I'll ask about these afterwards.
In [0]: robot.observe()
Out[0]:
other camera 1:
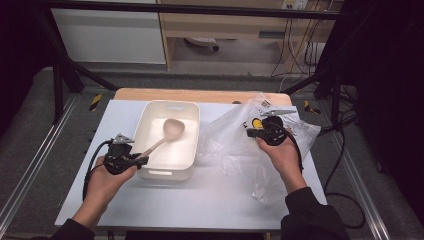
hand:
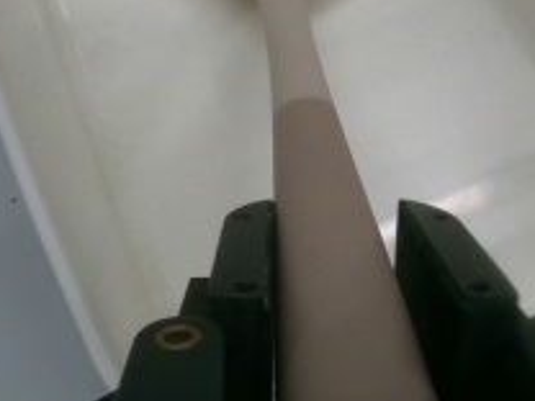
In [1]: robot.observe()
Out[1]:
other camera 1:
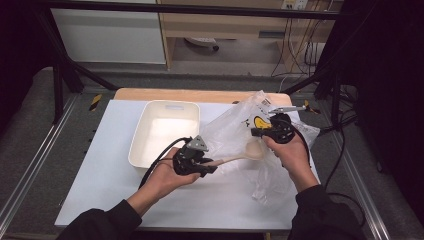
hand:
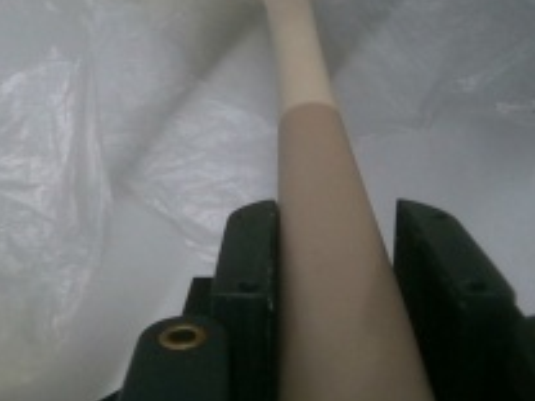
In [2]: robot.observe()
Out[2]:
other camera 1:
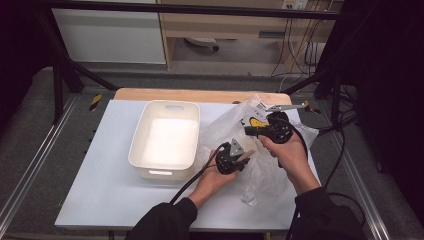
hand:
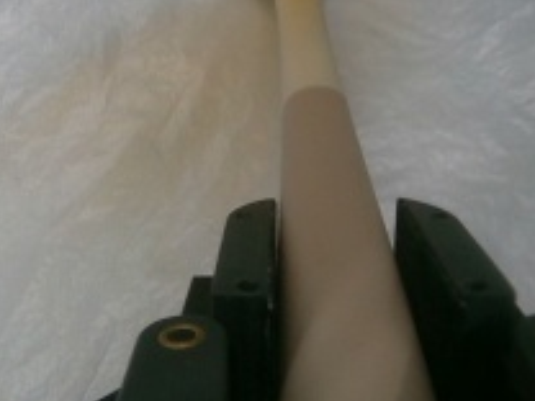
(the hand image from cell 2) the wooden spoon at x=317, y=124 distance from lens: 5.5 inches.
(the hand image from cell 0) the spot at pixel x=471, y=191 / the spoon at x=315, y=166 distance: 4.3 inches.
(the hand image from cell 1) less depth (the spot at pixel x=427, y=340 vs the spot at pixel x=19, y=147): The spot at pixel x=427, y=340.
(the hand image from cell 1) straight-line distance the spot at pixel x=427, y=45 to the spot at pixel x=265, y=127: 3.8 inches.
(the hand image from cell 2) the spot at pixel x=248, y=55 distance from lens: 7.6 inches.
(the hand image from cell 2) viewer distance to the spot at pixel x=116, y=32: 8.0 inches.
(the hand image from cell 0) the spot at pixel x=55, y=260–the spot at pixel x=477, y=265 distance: 5.4 inches.
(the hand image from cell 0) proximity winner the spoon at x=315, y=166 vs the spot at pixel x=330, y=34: The spoon at x=315, y=166.
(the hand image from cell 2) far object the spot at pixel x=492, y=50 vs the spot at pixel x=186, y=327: The spot at pixel x=492, y=50.
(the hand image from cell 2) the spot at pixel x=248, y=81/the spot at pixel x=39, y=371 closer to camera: The spot at pixel x=39, y=371.
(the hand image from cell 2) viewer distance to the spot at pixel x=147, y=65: 7.5 inches.
